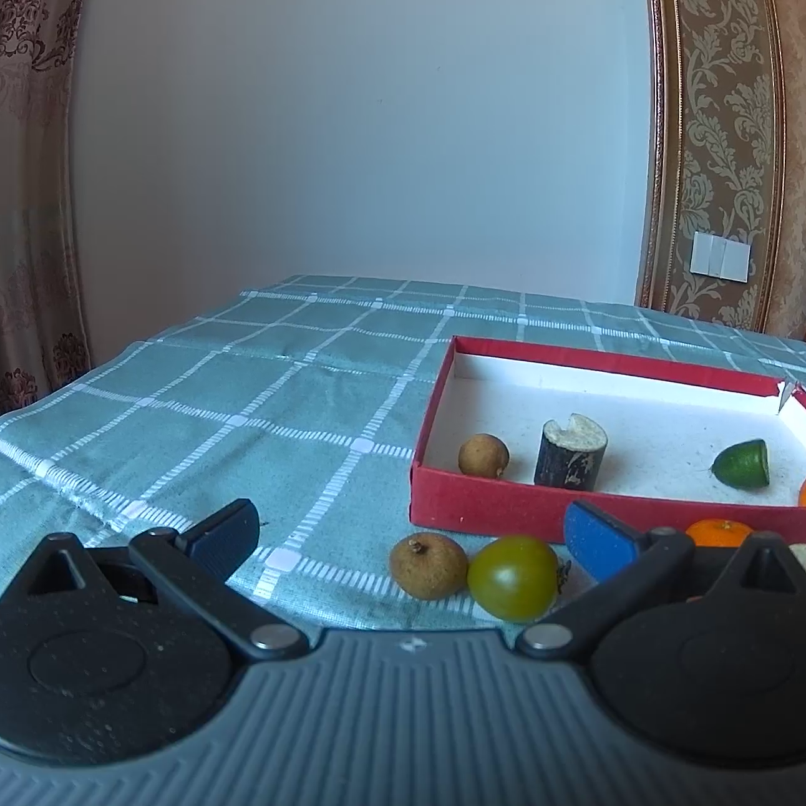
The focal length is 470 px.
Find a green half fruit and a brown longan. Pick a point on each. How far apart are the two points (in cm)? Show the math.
Green half fruit: pixel (742, 463), depth: about 21.8 cm
Brown longan: pixel (484, 455), depth: about 22.8 cm
Difference in the image plane: about 15.6 cm
Depth difference = 22.8 - 21.8 = 1.0 cm
Total distance = sqrt(difference in the image plane^2 + depth difference^2) = sqrt(15.6^2 + 1.0^2) = 15.6 cm
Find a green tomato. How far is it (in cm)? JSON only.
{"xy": [512, 579], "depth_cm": 15.1}
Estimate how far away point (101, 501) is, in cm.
20.3
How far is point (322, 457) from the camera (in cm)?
26.3
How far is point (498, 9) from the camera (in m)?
0.667
